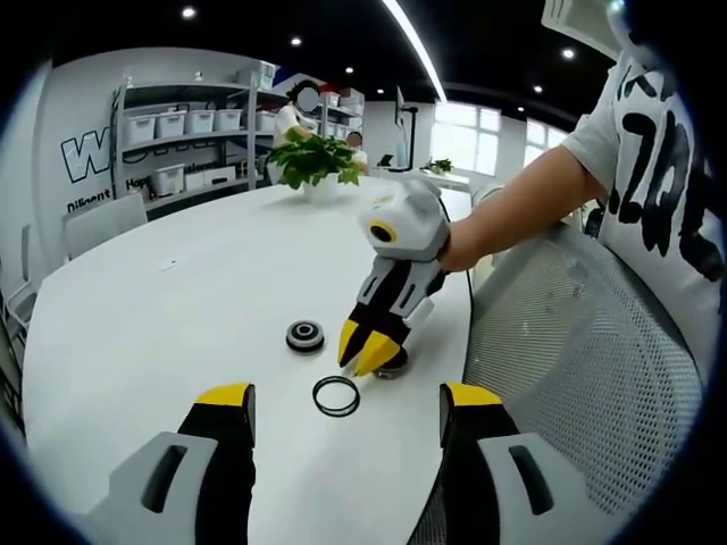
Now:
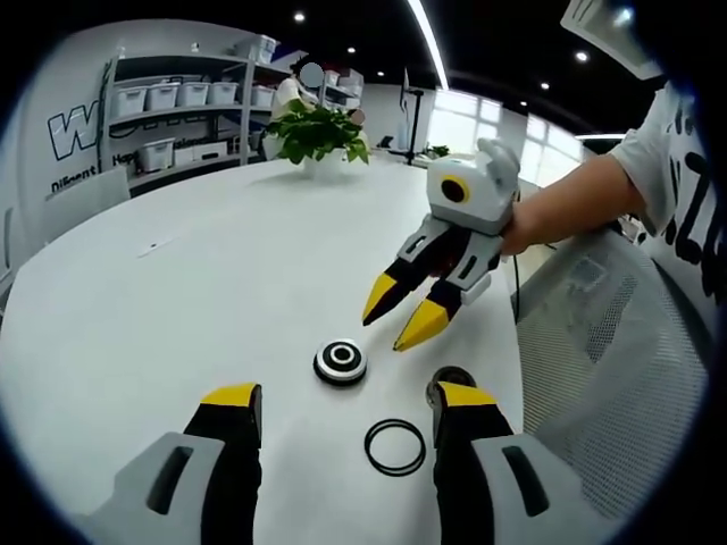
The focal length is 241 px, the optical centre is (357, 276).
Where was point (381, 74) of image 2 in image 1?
[380, 91]
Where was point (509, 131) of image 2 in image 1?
[509, 138]
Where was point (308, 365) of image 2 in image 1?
[282, 342]
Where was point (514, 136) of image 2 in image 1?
[514, 144]
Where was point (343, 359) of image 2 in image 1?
[305, 332]
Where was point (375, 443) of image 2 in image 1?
[321, 392]
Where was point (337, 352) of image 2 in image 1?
[301, 328]
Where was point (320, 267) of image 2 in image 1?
[305, 275]
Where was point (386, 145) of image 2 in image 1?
[387, 164]
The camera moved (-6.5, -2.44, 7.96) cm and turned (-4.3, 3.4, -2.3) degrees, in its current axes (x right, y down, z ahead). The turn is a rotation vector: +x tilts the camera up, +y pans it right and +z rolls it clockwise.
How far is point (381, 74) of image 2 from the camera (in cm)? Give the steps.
Same point in image 1: (380, 91)
Lens distortion: too large to triangulate
Estimated depth ≈ 392.5 cm
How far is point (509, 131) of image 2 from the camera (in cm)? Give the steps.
Same point in image 1: (509, 138)
Lens distortion: too large to triangulate
Estimated depth ≈ 372.4 cm
